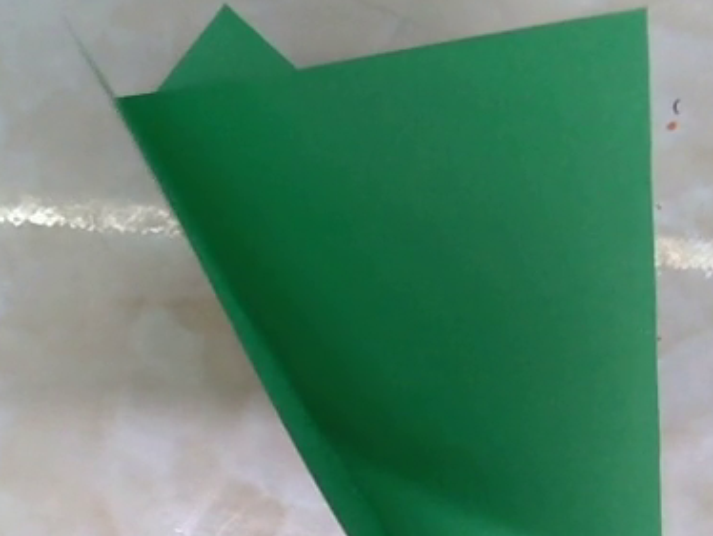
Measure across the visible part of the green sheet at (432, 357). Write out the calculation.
Real size ≈ 7.0 cm
Opposite edges: (289, 433), (650, 243)
Apparent size = √((650 - 289)² + (433 - 243)²) = 408 px
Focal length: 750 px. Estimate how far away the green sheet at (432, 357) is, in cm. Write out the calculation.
Depth = focal length × real size / apparent size = 750 × 7.0 / 408 = 12.9 cm
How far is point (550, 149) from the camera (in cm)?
12.1
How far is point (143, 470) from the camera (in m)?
0.133
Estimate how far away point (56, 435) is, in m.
0.131
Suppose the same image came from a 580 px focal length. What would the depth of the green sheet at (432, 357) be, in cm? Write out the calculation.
Depth = focal length × real size / apparent size = 580 × 7.0 / 408 = 10.0 cm
